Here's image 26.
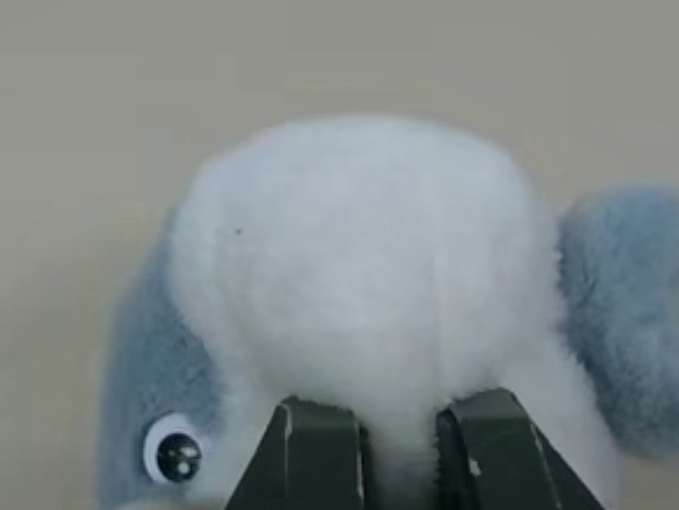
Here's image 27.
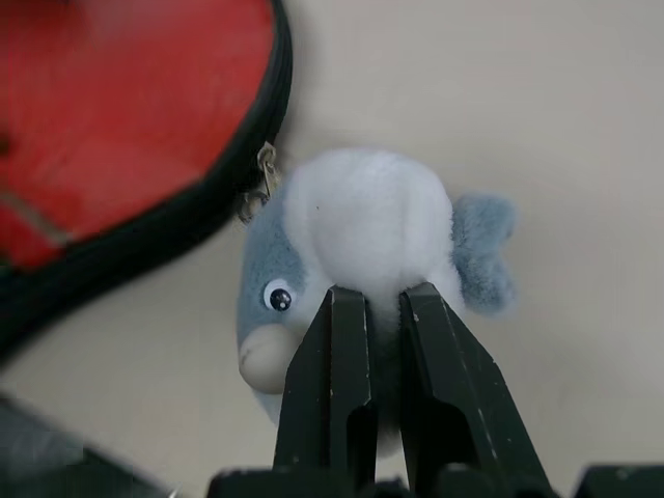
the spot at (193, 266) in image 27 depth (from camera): 15 centimetres
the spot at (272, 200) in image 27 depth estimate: 11 centimetres
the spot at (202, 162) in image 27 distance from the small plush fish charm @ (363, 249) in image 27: 9 centimetres
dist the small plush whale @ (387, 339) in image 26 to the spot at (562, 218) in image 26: 4 centimetres
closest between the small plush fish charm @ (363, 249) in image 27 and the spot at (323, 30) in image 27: the small plush fish charm @ (363, 249) in image 27
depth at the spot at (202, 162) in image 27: 15 centimetres
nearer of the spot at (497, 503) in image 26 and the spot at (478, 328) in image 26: the spot at (497, 503) in image 26
